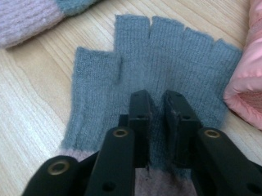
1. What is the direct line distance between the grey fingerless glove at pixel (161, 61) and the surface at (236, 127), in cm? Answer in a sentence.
The grey fingerless glove at pixel (161, 61) and the surface at (236, 127) are 6.6 cm apart.
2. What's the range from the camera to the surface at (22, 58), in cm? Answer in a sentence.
The surface at (22, 58) lies at roughly 13.2 cm from the camera.
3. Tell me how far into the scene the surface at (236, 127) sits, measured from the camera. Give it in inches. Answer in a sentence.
The z-distance from the camera to the surface at (236, 127) is 4.5 in.
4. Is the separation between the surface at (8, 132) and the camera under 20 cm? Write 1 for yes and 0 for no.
1
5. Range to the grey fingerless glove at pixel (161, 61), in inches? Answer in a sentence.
The z-distance from the camera to the grey fingerless glove at pixel (161, 61) is 4.0 in.
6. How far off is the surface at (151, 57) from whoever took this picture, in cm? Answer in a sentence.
In camera coordinates, the surface at (151, 57) has a depth of 10.4 cm.
